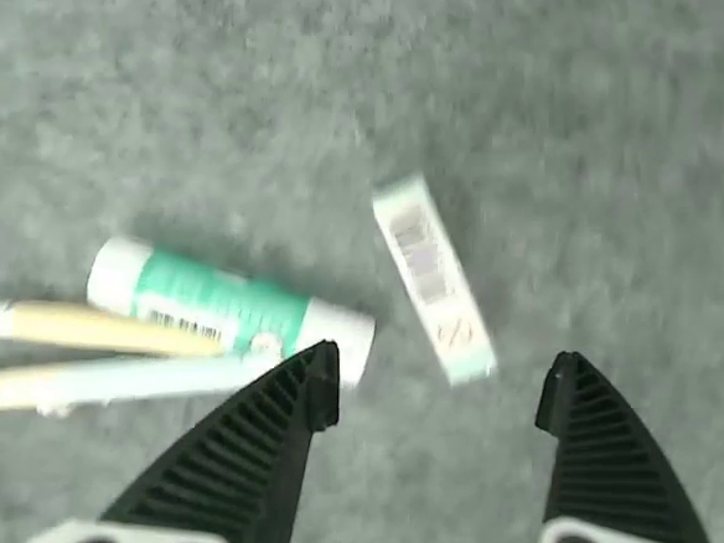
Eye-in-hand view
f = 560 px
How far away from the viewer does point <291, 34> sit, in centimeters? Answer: 15.5
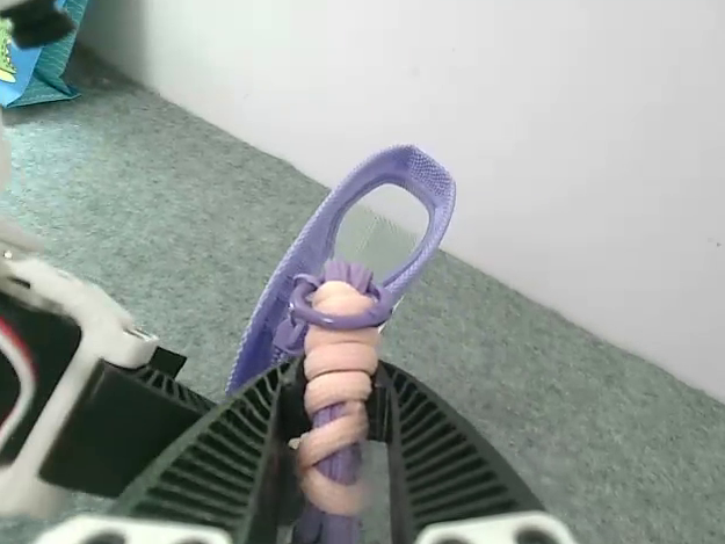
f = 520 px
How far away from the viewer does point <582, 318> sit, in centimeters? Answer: 49.4
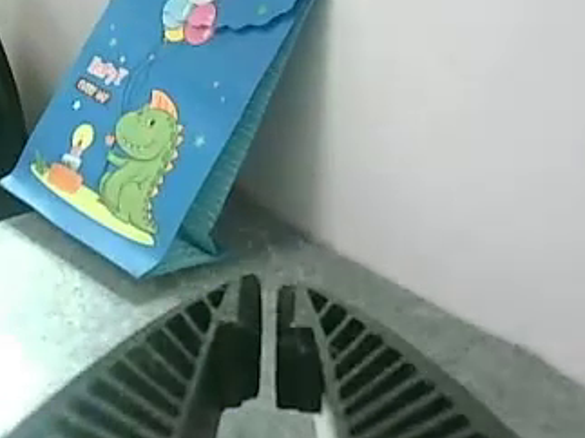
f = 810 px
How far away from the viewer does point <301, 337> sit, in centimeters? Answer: 11.8
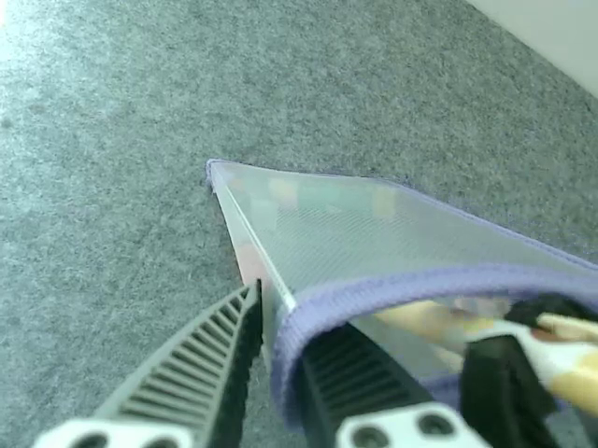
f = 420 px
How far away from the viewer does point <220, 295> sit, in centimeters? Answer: 27.2
